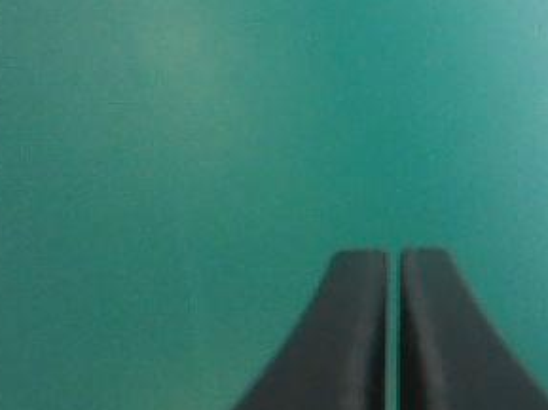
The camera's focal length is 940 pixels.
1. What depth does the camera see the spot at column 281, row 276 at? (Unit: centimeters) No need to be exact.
45 centimeters
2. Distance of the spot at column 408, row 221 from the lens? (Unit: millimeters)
431 millimeters
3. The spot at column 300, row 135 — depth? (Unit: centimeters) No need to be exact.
46 centimeters
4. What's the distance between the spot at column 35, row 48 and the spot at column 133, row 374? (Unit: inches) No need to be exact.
7 inches
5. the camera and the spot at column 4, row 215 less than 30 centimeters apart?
no
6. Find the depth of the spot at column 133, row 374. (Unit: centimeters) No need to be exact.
47 centimeters
